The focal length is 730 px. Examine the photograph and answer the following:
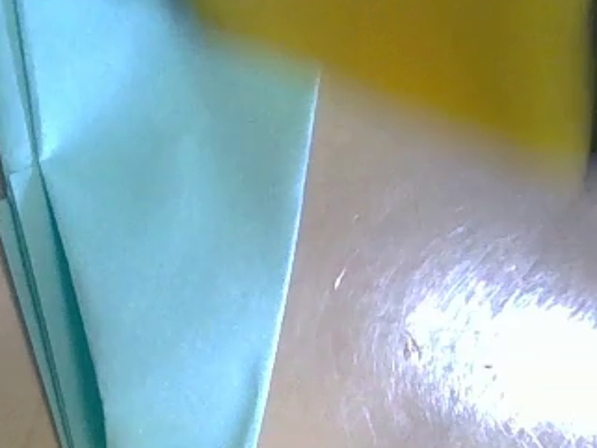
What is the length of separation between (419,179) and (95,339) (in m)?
0.06

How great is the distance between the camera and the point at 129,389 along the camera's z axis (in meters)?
0.08

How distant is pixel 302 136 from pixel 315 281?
20mm

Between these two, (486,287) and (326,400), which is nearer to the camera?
(326,400)

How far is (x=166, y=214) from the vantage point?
0.08m

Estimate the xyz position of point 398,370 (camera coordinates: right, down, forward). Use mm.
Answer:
(16, 24, 120)

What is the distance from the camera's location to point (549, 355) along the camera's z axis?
0.546ft

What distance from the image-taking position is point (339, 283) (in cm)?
10.4

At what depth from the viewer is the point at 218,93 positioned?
0.08m

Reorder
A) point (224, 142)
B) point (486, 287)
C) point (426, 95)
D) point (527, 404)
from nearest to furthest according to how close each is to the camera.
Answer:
1. point (426, 95)
2. point (224, 142)
3. point (486, 287)
4. point (527, 404)

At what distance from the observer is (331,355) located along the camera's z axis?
0.347 ft

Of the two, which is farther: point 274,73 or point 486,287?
point 486,287

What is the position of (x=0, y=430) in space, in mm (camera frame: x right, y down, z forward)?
(-29, 20, 67)

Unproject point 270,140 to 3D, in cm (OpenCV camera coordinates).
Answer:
(-0.4, -1.0, 8.9)

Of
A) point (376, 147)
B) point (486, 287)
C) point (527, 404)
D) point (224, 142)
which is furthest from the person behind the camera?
point (527, 404)

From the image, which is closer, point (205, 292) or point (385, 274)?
point (205, 292)

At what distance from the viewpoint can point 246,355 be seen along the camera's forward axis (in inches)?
3.61

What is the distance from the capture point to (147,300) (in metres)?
0.08

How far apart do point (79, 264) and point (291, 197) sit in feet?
0.10

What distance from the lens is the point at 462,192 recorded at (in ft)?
0.41

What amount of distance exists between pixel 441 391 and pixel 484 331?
0.051 ft

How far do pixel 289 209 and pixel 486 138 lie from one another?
0.128ft
